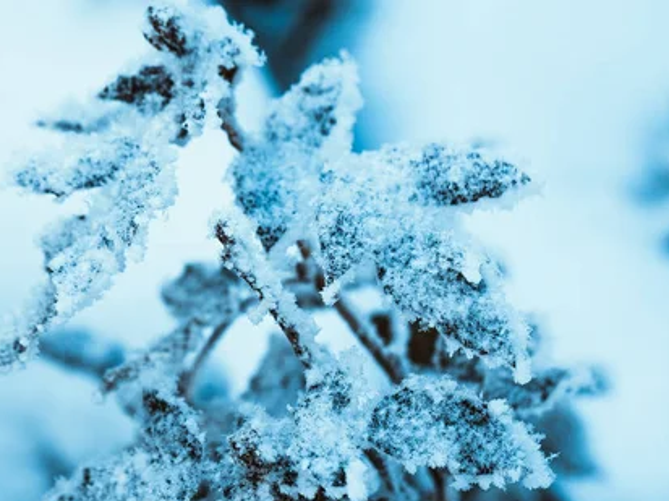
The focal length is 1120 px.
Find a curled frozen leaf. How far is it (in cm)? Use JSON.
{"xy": [297, 148], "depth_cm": 18.9}
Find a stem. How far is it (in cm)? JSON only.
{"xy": [261, 295], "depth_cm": 16.2}
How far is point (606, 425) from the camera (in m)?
0.240
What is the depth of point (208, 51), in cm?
17.6
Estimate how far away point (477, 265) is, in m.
0.154
